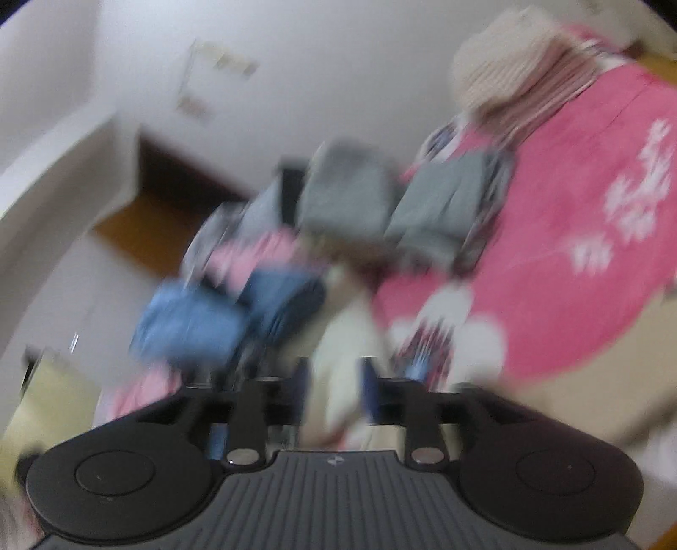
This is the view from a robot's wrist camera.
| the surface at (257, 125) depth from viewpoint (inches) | 64.9 |
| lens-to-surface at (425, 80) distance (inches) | 47.1 |
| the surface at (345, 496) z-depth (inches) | 1.8 |
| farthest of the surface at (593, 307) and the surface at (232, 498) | surface at (593, 307) |
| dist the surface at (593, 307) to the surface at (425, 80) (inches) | 56.4 |
